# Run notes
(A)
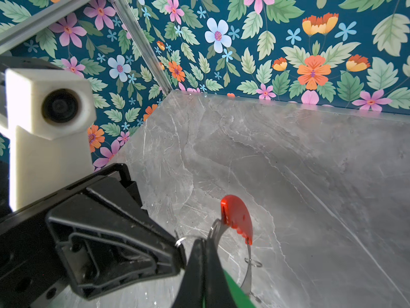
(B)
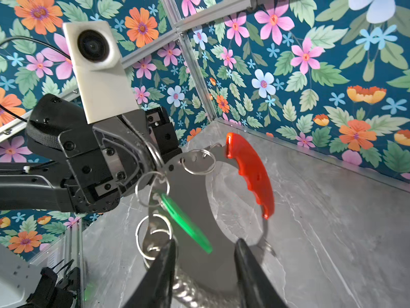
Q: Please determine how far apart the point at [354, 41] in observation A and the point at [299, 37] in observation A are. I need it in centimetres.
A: approx. 10.0 cm
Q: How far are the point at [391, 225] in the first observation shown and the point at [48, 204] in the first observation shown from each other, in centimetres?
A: approx. 42.6 cm
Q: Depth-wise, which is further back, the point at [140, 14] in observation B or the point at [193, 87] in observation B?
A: the point at [193, 87] in observation B
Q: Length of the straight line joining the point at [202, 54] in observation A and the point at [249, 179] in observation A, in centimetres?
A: approx. 41.8 cm
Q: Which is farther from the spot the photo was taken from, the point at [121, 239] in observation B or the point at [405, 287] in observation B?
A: the point at [121, 239] in observation B
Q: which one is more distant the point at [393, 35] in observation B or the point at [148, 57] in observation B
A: the point at [148, 57] in observation B
